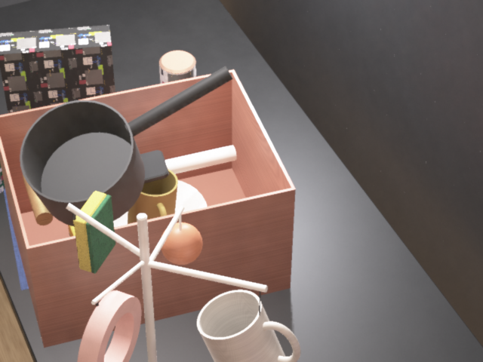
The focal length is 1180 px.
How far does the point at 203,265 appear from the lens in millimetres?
1788

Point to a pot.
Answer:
(95, 151)

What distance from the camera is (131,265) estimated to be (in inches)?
68.38

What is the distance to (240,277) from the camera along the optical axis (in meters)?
1.834

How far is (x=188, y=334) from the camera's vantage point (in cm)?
182.0

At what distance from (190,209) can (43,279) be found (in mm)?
312

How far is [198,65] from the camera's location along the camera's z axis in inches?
91.05

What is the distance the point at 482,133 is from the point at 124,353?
2.205ft

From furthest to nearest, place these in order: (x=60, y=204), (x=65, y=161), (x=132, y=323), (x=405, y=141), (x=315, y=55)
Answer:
(x=315, y=55), (x=405, y=141), (x=65, y=161), (x=60, y=204), (x=132, y=323)

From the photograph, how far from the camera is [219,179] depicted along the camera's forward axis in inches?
81.51

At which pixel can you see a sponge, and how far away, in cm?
(92, 237), 148.0 cm

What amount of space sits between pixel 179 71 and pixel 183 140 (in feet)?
0.519

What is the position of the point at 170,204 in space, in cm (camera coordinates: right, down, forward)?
(-11.0, 3.7, 183.0)

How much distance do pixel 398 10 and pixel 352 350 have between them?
1.816ft

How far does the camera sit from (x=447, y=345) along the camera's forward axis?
5.926 ft

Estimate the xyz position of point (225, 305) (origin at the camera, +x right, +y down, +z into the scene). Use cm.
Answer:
(-2.1, 16.0, 150.9)

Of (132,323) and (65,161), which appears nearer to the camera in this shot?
(132,323)

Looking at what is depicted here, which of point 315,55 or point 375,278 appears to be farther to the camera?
point 315,55

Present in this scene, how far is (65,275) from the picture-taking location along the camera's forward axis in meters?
1.708
